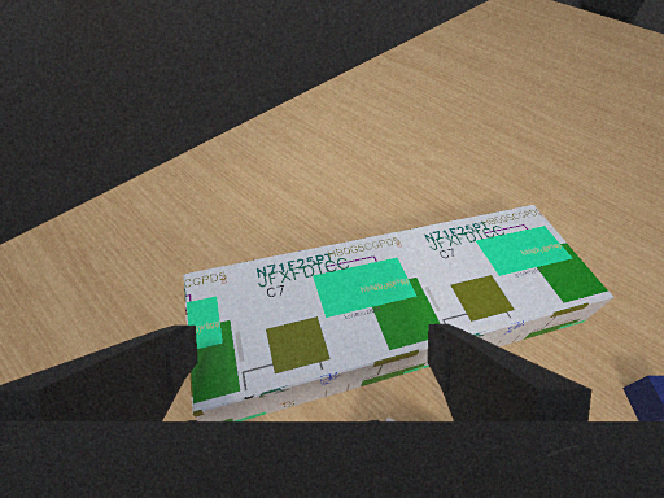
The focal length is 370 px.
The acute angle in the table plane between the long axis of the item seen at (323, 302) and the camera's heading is 70°.
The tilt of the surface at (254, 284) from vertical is 90°.
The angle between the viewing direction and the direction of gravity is 38°.
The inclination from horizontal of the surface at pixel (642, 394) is 90°.
